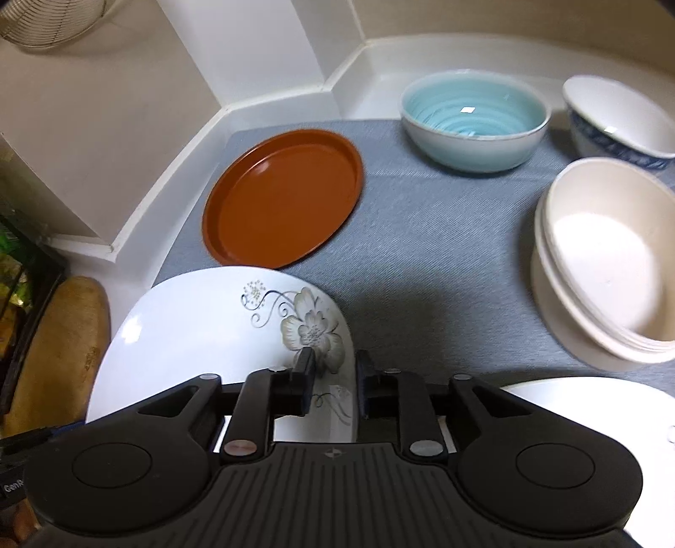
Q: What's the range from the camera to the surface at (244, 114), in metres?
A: About 0.336 metres.
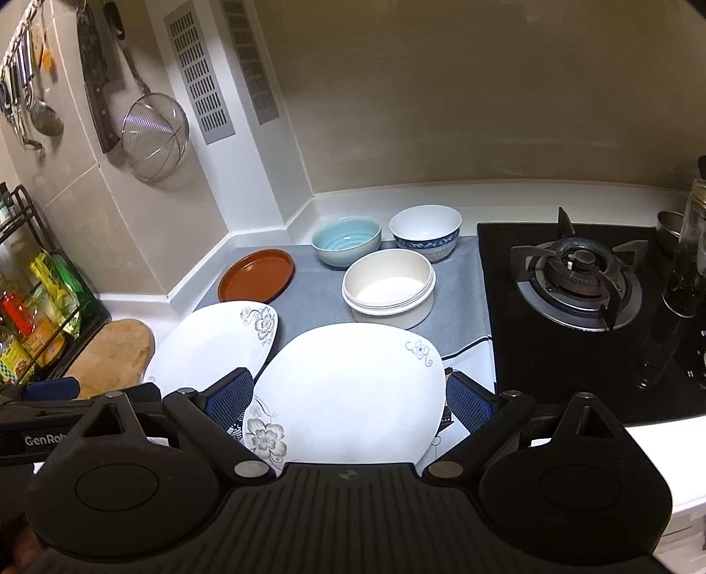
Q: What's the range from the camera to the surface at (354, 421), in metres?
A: About 0.327 metres.
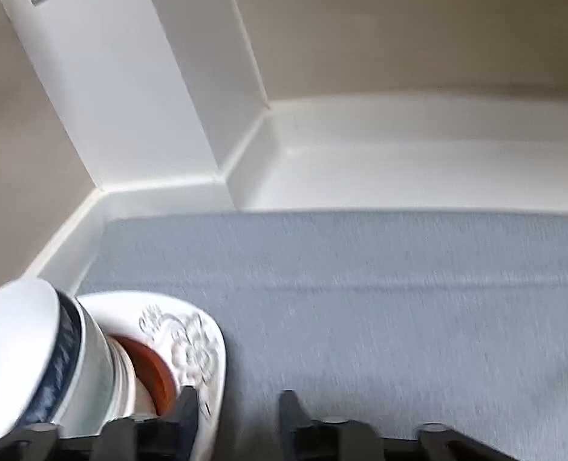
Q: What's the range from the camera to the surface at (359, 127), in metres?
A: About 0.494 metres.
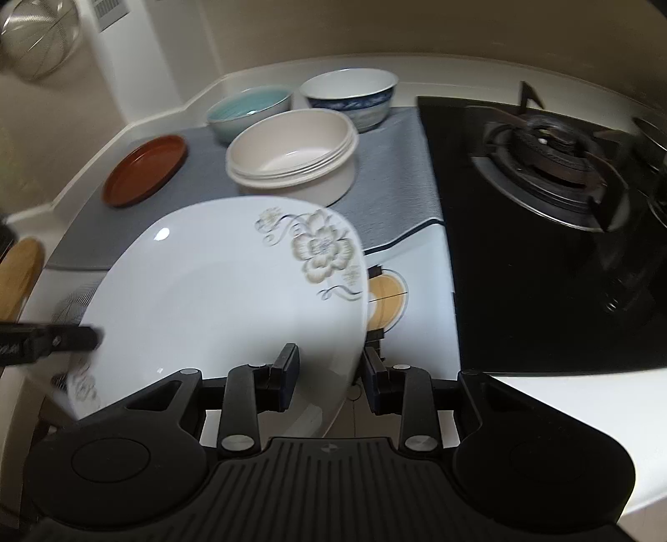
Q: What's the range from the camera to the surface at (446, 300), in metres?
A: About 0.174 metres.
